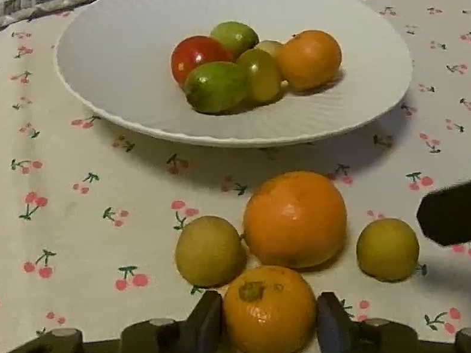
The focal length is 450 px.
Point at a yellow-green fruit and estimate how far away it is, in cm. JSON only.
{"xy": [387, 247], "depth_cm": 17.9}
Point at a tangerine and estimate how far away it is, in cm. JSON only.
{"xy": [294, 220], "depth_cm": 17.0}
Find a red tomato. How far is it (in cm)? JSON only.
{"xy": [201, 49], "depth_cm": 24.7}
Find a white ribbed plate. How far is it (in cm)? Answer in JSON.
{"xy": [114, 52], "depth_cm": 25.8}
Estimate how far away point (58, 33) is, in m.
0.316
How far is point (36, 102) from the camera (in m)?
0.254
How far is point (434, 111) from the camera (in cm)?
28.3
